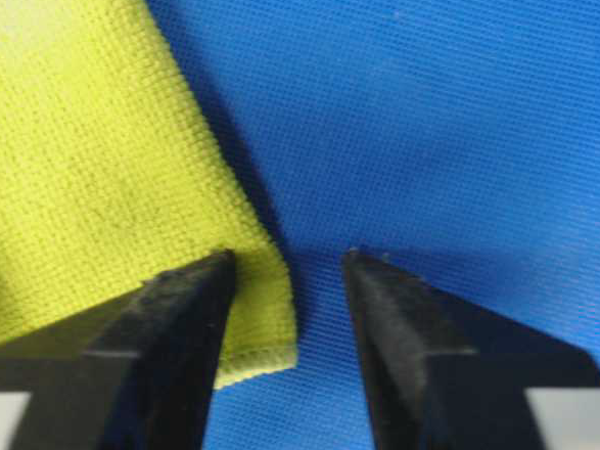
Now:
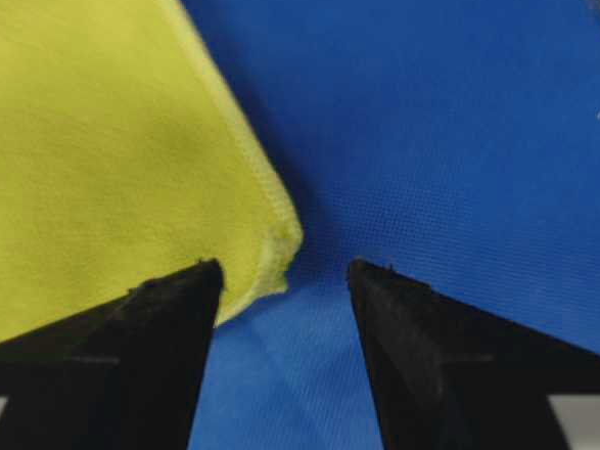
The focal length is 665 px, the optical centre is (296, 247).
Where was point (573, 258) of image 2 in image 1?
out of view
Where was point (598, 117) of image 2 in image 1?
out of view
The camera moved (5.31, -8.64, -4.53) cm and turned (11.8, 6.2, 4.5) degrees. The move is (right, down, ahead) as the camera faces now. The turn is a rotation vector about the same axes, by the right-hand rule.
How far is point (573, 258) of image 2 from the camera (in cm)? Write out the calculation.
Same point in image 1: out of view, so can't triangulate
Estimated depth ~ 23.2 cm
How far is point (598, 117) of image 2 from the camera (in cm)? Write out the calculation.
Same point in image 1: out of view, so can't triangulate
Estimated depth ~ 23.9 cm
